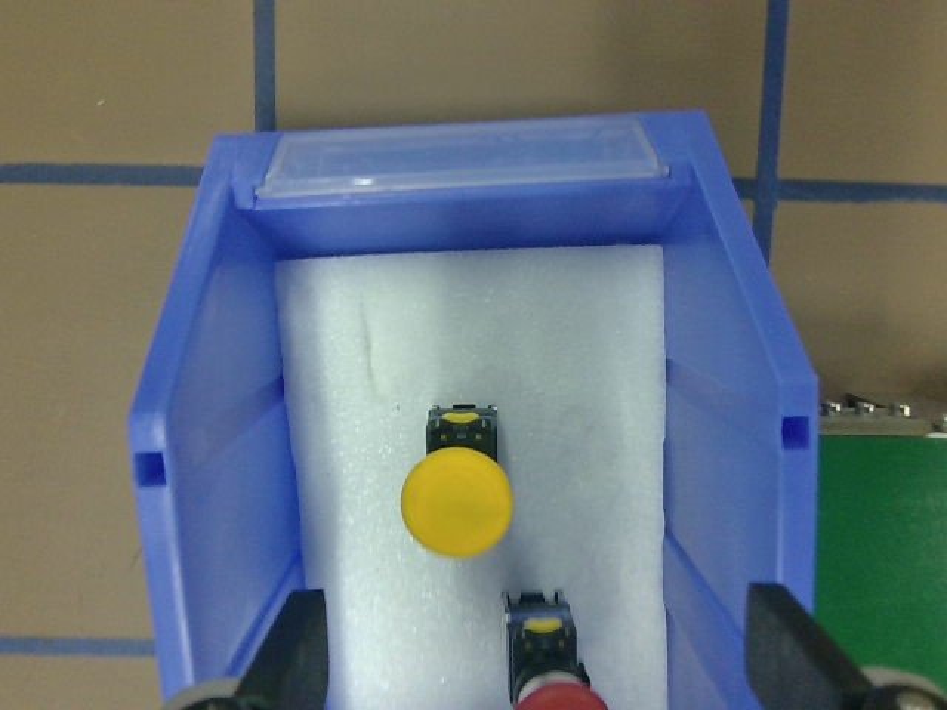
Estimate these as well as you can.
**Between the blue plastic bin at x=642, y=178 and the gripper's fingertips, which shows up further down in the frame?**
the gripper's fingertips

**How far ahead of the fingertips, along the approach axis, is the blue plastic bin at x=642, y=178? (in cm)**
11.2

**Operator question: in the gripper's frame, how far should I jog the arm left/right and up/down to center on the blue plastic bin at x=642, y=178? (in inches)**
1.9 right and 4.5 up

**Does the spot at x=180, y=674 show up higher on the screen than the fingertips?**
no

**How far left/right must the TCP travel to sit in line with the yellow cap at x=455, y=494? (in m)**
0.021 left

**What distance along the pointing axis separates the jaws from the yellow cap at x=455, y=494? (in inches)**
2.9

